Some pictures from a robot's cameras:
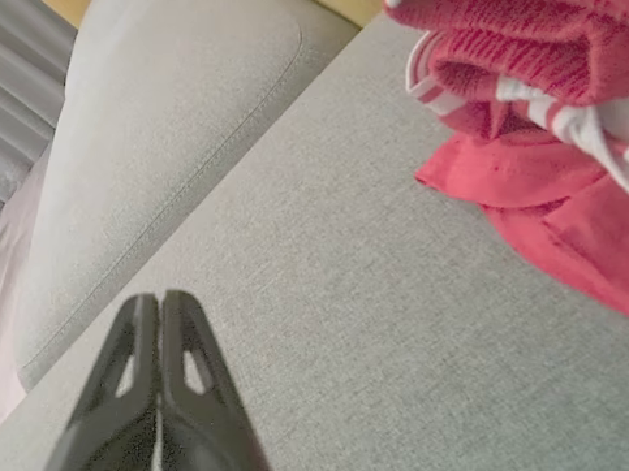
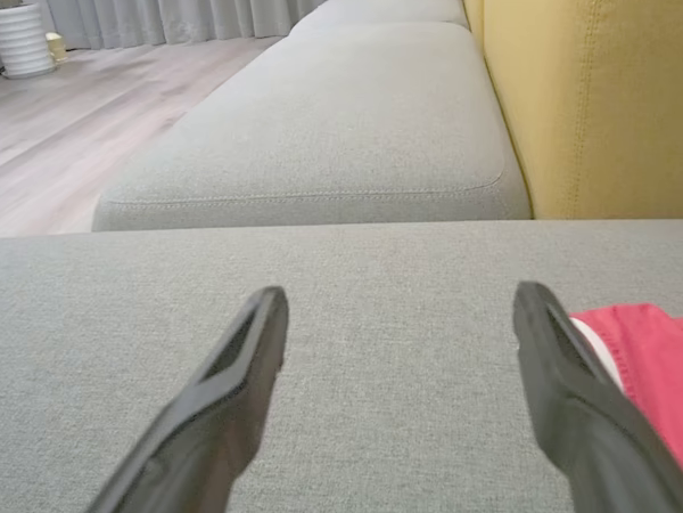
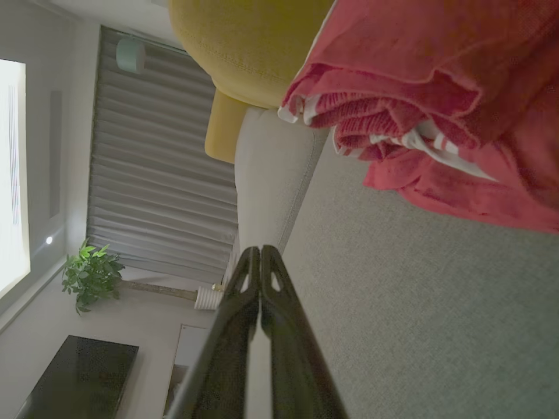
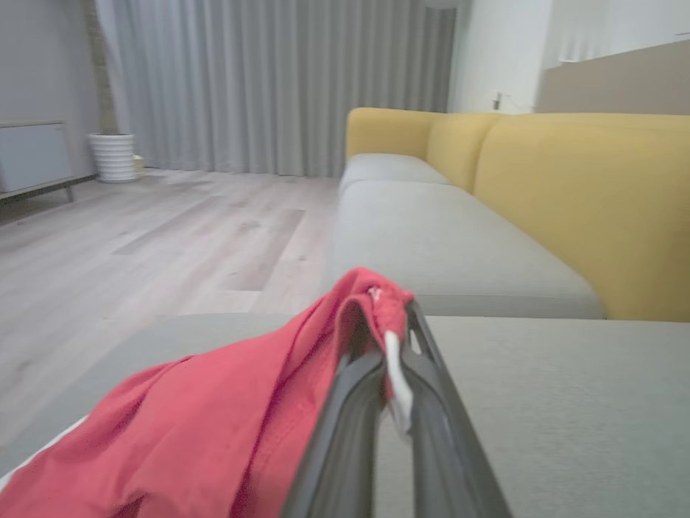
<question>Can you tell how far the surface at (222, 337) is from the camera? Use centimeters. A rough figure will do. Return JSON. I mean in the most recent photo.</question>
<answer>{"answer_cm": 45}</answer>
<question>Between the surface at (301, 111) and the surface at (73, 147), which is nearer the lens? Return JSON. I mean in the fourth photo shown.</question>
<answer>{"answer": "surface at (73, 147)"}</answer>
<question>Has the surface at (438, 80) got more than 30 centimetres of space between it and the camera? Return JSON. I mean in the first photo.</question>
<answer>{"answer": false}</answer>
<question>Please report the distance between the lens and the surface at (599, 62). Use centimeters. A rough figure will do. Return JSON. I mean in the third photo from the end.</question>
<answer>{"answer_cm": 51}</answer>
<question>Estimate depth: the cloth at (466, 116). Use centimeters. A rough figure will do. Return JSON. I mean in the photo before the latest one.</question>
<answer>{"answer_cm": 11}</answer>
